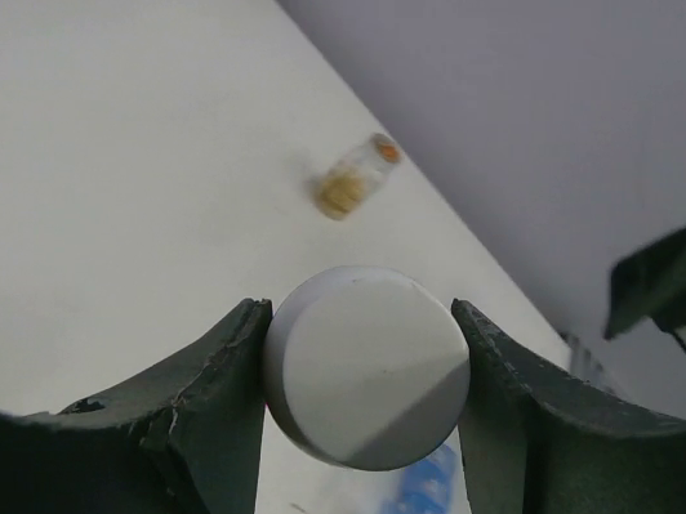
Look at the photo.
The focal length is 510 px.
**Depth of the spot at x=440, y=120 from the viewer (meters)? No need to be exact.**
~0.72 meters

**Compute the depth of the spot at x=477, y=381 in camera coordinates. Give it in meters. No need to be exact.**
~0.11 meters

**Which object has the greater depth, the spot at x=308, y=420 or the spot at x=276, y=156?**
the spot at x=276, y=156

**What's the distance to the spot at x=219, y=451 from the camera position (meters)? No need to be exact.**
~0.09 meters

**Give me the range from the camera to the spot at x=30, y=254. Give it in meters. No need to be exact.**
~0.33 meters

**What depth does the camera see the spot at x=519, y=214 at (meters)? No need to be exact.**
~0.73 meters

